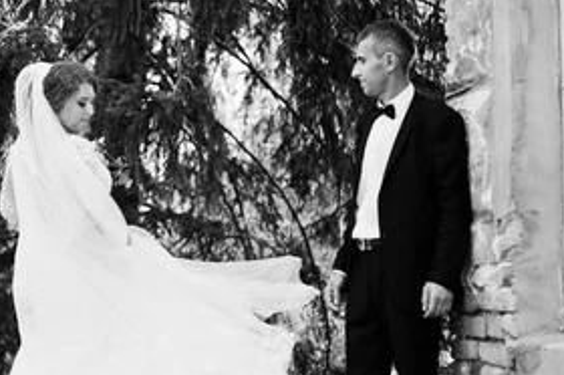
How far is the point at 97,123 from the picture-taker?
7.59m

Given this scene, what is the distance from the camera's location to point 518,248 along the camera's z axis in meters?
3.92

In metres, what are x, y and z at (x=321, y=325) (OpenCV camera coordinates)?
(0.33, 1.19, 9.21)

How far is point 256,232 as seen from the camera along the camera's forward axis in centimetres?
929

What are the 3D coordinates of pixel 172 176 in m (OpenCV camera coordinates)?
(-0.83, -0.08, 8.02)

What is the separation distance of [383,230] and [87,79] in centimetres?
149

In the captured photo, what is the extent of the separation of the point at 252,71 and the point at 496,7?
5017 millimetres

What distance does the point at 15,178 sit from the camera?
4635 mm

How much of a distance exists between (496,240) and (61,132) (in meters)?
1.88

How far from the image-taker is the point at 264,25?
335 inches

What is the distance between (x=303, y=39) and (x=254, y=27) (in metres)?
0.47

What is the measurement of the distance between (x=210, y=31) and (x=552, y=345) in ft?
15.4

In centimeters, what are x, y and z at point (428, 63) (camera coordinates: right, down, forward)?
(114, -97, 842)

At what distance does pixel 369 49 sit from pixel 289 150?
484 centimetres

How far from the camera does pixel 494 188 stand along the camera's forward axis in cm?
398

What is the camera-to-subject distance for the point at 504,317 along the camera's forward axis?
3963 millimetres

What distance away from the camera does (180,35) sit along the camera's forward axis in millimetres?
8135

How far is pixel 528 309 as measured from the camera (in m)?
3.90
